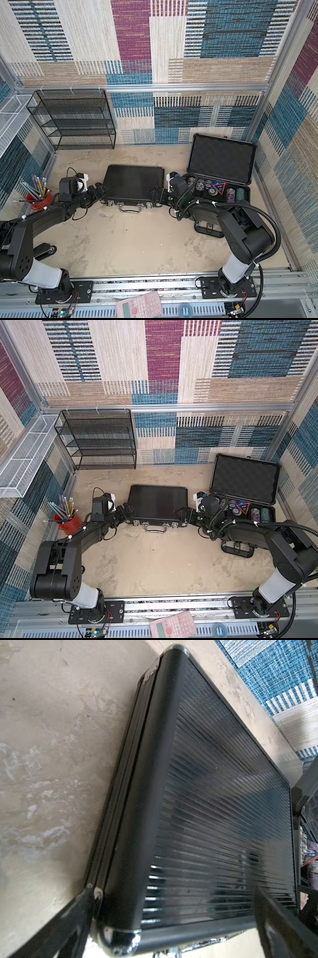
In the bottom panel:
**How far are you from the slim black case at x=204, y=804? Measure from the fingertips.**
7.2cm

